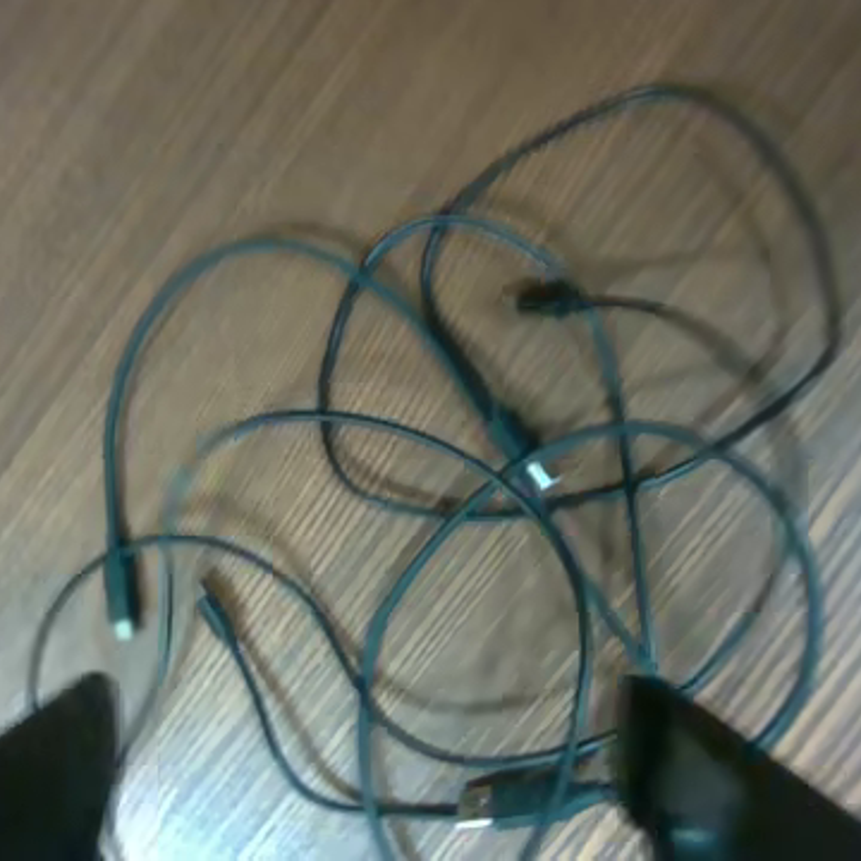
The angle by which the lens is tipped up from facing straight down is 13°.
